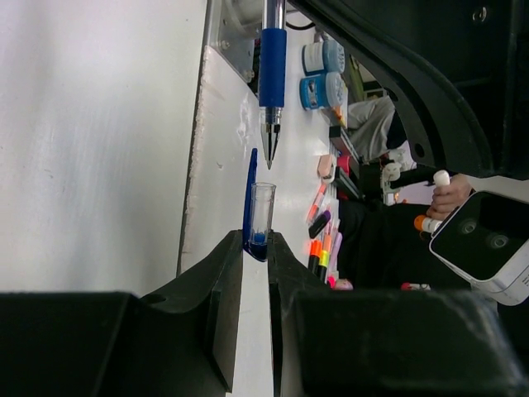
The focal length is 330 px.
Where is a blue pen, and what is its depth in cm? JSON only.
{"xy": [273, 65], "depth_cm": 12.5}
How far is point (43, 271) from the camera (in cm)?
19.1
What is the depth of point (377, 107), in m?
2.56
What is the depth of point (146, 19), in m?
0.27
